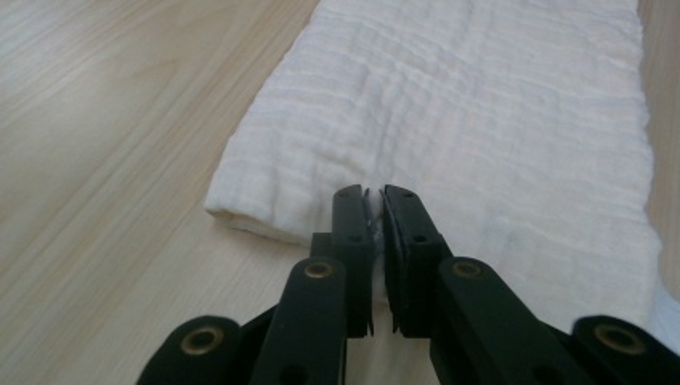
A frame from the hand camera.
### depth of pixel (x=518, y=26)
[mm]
Around 170 millimeters.

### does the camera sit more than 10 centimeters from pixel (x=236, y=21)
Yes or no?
Yes.

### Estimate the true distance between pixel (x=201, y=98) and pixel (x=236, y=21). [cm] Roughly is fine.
Around 5 centimeters.

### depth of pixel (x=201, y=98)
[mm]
Around 135 millimeters.

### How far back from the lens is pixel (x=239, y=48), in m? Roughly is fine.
Around 0.15 meters.

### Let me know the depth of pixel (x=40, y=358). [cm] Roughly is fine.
Around 9 centimeters.

